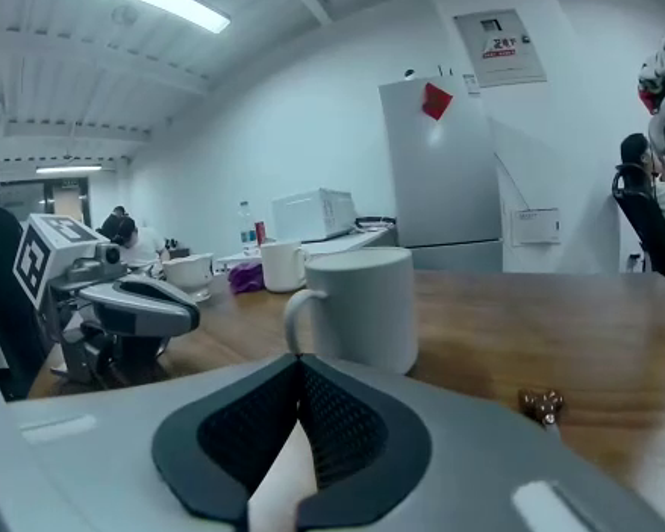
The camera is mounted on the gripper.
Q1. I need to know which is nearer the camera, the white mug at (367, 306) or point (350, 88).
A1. white mug at (367, 306)

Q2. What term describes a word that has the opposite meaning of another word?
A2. An antonym

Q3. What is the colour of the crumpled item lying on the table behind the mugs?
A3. Purple

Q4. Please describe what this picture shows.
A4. The picture shows an indoor workspace viewed from just behind a dark gripper, with mugs on a wooden table, a second device bearing a patterned marker cube, household appliances along the wall, and people seated in the background.

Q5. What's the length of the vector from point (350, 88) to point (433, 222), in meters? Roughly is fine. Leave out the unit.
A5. 1.3

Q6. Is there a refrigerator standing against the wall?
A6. Yes, a refrigerator stands against the wall.

